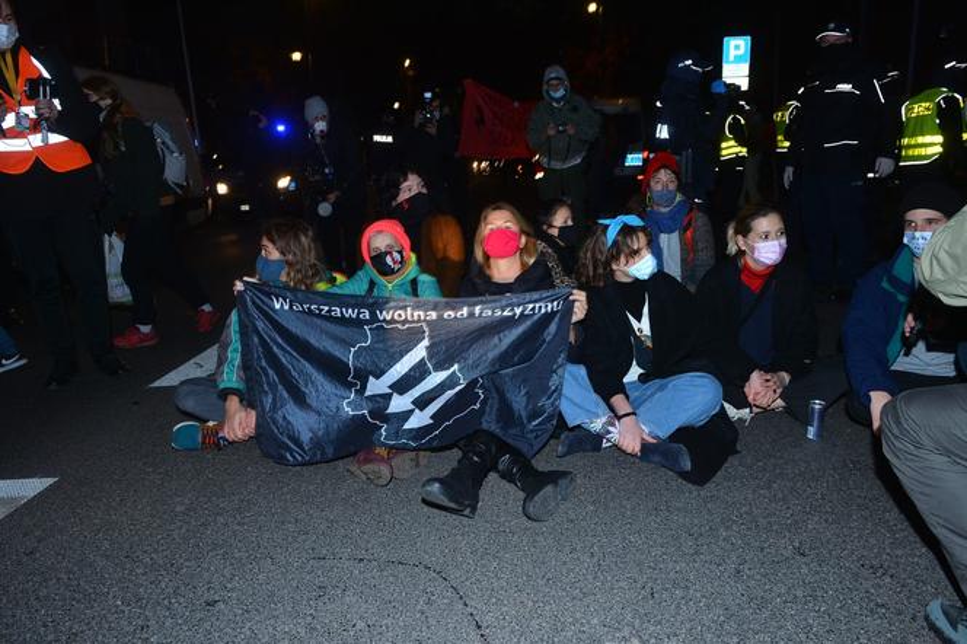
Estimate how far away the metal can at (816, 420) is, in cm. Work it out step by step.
Edge pixels: (818, 399), (811, 440)
Actual size: about 21.4 cm
Size in pixels = sqrt((818 - 811)^2 + (440 - 399)^2) = 42 px
Focal length: about 720 px
Distance = focal length * actual size / size in pixels = 720 * 21.4 / 42 = 366.9 cm
